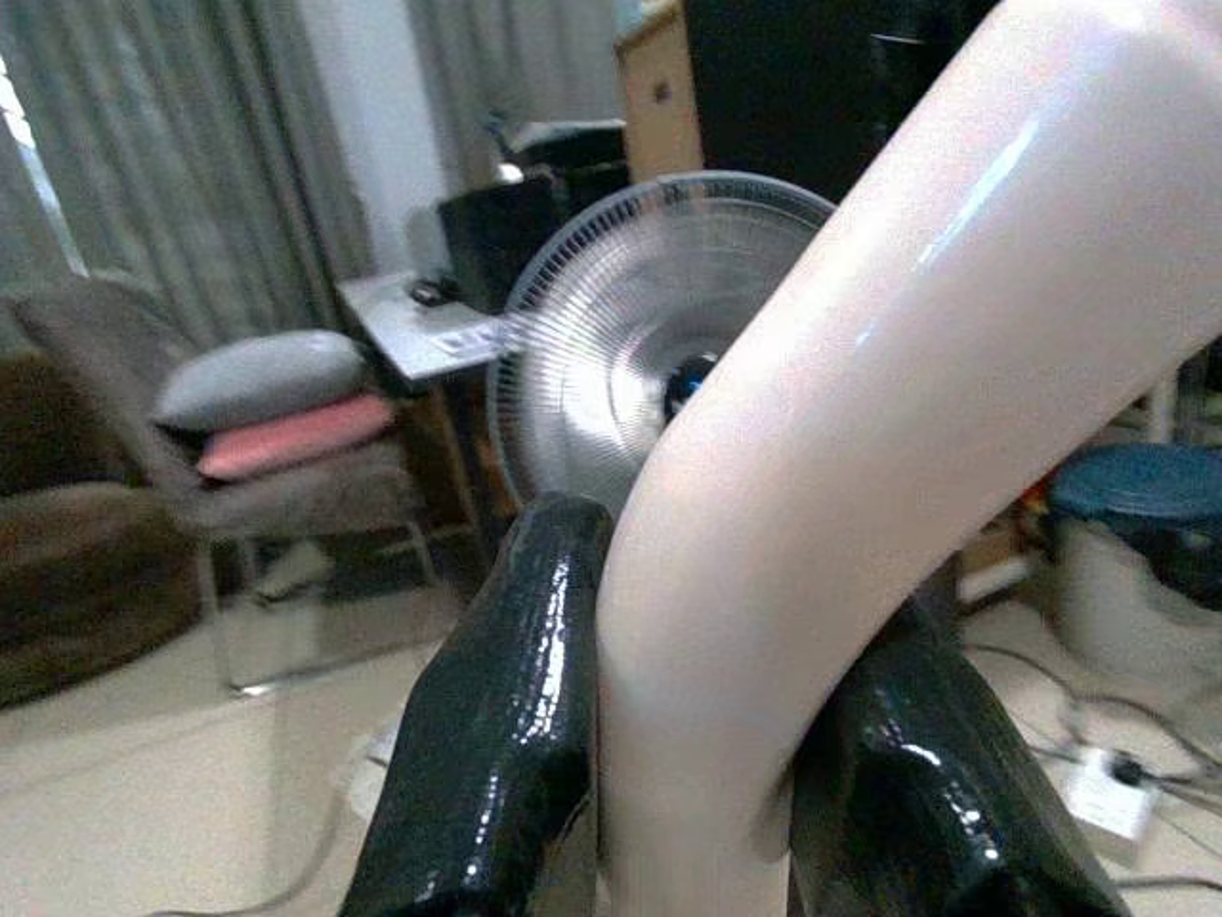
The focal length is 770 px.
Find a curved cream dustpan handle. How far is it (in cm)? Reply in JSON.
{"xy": [898, 449], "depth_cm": 5.7}
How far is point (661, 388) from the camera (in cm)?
74.5
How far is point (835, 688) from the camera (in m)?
0.062
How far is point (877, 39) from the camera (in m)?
0.885
